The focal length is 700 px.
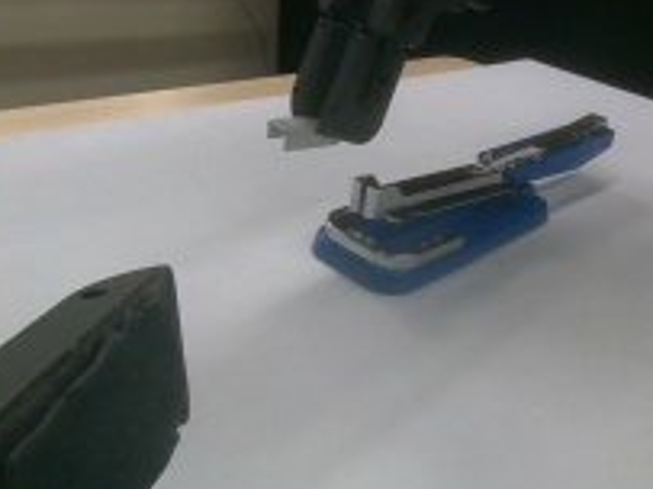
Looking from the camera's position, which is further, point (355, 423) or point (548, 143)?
point (548, 143)

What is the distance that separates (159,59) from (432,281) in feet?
5.21

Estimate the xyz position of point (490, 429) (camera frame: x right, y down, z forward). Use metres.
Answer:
(0.056, 0.063, 0.232)

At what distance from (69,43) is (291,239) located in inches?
57.85

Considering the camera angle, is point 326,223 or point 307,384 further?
point 326,223

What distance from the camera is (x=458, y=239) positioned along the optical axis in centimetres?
32.0

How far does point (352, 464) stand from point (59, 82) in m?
1.61

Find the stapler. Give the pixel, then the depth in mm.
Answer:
(445,230), 324 mm

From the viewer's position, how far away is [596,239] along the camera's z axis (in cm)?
36.2

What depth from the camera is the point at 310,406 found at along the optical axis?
0.780ft

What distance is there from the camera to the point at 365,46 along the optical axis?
0.26 meters

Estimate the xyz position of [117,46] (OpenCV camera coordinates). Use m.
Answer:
(-0.470, -0.455, 1.697)

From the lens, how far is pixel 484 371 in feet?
0.85

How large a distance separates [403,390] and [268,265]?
0.10 m

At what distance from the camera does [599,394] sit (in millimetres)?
250

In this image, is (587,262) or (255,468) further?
(587,262)

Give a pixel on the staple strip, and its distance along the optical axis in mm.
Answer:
[297,130], 276 mm

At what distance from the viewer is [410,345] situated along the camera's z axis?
10.64 inches

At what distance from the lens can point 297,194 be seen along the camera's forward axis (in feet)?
1.24
